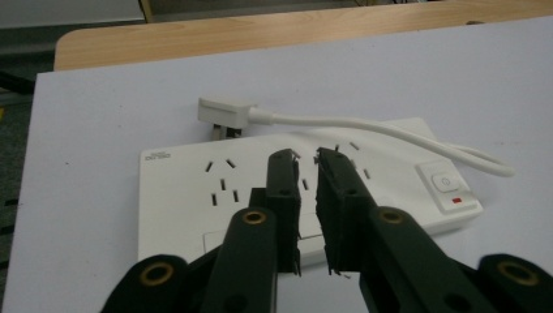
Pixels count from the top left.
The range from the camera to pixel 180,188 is 169 millimetres.
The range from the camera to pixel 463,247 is 196 millimetres.
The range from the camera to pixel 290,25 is 360 millimetres.
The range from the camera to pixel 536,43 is 366 millimetres.
